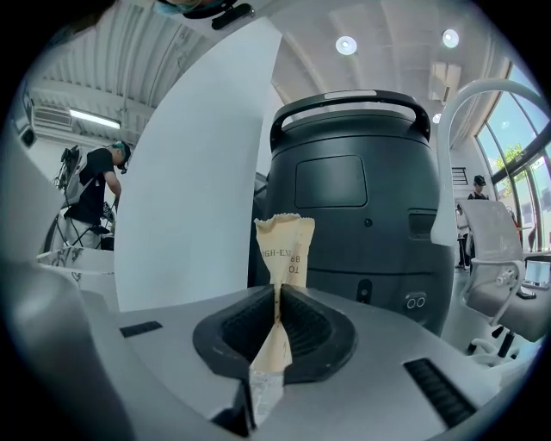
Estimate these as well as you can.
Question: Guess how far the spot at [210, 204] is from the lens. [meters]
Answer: 0.215

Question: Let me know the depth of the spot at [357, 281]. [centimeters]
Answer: 21.5

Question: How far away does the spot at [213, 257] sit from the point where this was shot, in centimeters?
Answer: 21.8

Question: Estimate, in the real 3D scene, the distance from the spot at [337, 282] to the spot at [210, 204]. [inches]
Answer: 11.1

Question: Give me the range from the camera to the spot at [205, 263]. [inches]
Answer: 8.0

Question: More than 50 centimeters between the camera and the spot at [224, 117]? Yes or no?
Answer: No

